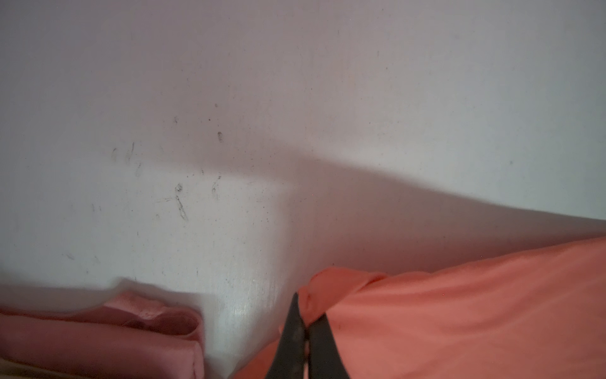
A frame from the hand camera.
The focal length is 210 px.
What depth would a depth sensor at the camera report for point (254, 211)?
=> around 14.2 cm
does point (379, 47) exceed 5.7 cm in distance from the camera
=> yes
what depth is point (169, 132) at
=> around 13.4 cm
Point (169, 132) and point (483, 113): distance?
=> around 19.8 cm
Distance of point (475, 323) from the lens?
=> around 14.0 cm
8 cm — is point (109, 198) closer than that to the camera?
=> no
